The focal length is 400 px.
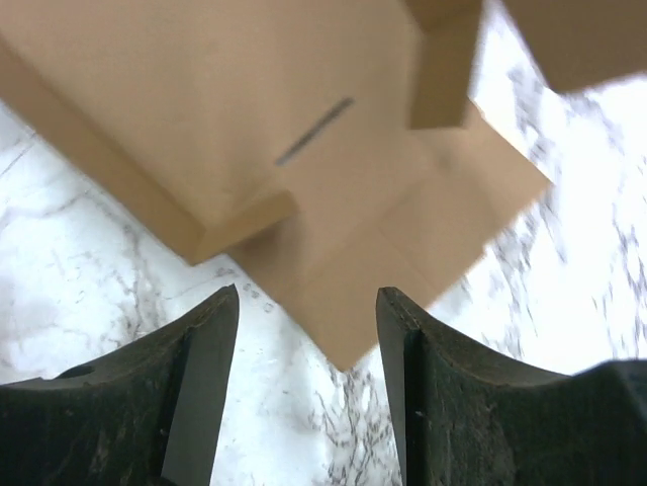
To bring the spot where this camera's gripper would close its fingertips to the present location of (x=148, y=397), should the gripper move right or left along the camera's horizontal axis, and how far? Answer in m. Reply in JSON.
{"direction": "left", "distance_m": 0.025}

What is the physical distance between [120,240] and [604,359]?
1.271ft

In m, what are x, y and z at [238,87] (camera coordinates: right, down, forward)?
(-0.052, -0.093, 0.236)

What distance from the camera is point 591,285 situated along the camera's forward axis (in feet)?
1.089

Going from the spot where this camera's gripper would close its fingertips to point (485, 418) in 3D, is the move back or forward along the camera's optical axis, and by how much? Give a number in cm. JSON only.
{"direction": "back", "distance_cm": 9.5}

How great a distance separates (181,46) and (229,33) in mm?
29

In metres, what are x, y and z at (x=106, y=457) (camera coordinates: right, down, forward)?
(-0.034, 0.033, 0.061)

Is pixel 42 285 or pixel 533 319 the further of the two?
pixel 533 319

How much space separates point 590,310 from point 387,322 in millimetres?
288

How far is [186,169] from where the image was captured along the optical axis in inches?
9.22

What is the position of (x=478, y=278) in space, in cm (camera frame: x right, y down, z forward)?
(11.6, 2.6, 30.0)

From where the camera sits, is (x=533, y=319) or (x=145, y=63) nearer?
(x=145, y=63)

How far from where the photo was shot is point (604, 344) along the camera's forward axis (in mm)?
337

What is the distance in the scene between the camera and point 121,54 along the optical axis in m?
0.221

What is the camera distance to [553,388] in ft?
0.139

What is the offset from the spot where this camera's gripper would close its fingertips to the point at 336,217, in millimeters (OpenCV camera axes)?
(14, -36, 103)

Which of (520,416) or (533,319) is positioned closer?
(520,416)

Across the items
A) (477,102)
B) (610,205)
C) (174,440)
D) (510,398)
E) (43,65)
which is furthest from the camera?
(610,205)

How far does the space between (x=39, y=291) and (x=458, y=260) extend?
0.243 metres

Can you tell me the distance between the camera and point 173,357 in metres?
0.084

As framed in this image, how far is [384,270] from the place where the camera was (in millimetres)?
249

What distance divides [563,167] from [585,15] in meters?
0.192

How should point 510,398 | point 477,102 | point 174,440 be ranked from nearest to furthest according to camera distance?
point 510,398 → point 174,440 → point 477,102

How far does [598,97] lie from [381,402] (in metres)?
0.305

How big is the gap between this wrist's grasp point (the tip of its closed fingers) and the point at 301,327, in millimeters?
119

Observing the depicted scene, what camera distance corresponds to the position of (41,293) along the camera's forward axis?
0.724ft

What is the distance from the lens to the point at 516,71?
305 millimetres
